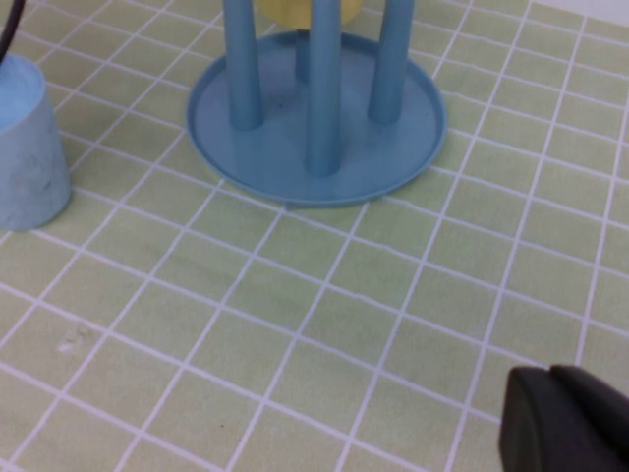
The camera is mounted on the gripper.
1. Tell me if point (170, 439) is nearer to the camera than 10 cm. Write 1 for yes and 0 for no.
0
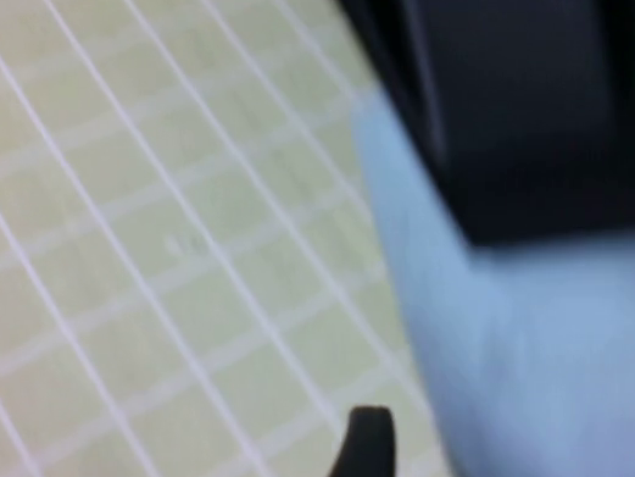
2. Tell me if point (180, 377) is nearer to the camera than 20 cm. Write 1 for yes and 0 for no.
0
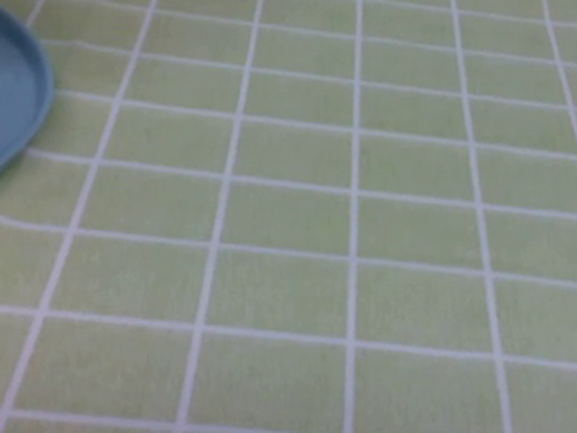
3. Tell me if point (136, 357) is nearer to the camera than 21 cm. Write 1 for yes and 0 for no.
0
